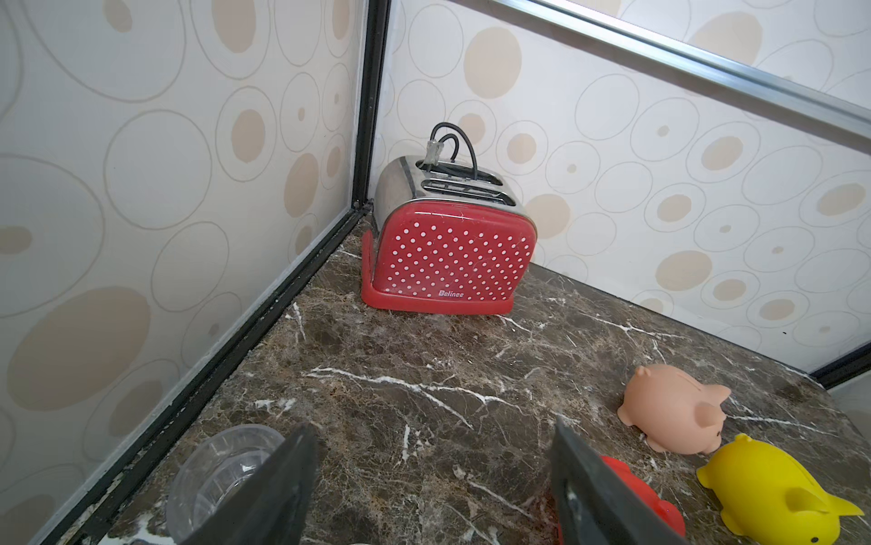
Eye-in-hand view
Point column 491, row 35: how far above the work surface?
~35.5 cm
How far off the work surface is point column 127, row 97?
~26.9 cm
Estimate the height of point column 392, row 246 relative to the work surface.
~12.6 cm
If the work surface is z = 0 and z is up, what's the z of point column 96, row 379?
~5.8 cm
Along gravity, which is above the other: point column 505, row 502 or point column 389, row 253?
Point column 389, row 253
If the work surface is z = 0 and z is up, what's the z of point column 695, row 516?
~0.0 cm
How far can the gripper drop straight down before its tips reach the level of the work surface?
~29.2 cm
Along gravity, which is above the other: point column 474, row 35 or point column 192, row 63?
Point column 474, row 35
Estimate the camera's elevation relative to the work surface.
~38.9 cm
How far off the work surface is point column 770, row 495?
~8.0 cm
